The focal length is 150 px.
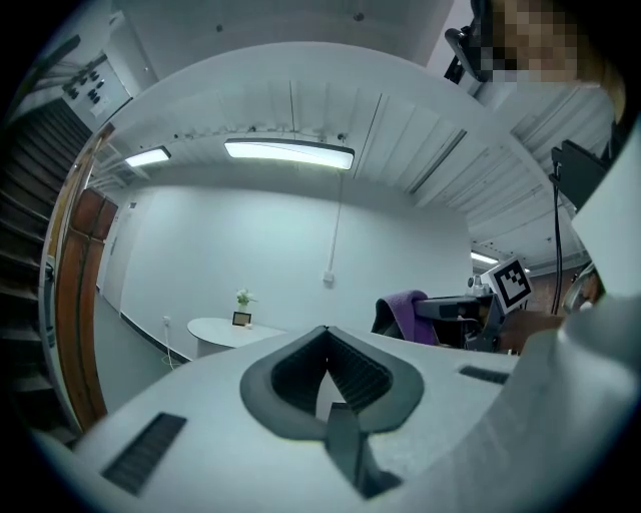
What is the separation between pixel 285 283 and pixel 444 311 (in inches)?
53.82

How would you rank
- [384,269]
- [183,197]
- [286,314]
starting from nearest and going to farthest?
[286,314] < [384,269] < [183,197]

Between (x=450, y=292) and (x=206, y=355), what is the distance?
7.849 feet

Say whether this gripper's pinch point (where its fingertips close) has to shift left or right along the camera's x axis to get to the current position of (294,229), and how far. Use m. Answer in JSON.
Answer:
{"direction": "left", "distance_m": 0.284}

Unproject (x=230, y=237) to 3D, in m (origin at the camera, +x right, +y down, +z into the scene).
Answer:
(-1.001, -0.166, 1.532)

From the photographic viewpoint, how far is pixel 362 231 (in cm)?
159.2

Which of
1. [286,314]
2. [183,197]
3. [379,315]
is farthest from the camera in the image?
[183,197]

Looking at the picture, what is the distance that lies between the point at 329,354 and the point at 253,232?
1.652 m

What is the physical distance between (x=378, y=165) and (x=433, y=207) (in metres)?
0.962

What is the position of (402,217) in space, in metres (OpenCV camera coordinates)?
(0.968, -0.419, 1.660)

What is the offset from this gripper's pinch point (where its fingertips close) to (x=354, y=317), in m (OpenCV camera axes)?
(0.307, 0.563, 1.257)

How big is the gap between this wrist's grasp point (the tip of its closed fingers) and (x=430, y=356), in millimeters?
71

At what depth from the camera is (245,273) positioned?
1.441m

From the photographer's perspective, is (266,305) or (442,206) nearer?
(266,305)

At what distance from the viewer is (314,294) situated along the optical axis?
1.412 metres

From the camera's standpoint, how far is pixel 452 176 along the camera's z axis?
1125 mm

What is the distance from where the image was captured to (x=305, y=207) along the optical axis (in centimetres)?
164.3

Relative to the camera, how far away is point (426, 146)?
112.3 cm

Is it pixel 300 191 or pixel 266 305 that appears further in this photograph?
pixel 300 191

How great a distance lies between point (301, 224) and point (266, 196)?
574 millimetres

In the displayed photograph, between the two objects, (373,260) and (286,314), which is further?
(373,260)

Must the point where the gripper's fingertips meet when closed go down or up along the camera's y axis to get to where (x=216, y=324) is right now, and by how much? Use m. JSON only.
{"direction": "down", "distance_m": 0.516}

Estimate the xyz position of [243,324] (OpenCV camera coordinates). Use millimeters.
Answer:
(-665, 615, 1152)

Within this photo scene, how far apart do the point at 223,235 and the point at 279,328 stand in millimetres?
1171

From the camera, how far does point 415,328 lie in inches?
8.51

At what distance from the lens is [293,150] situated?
1.134 meters

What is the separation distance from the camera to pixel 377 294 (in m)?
1.429
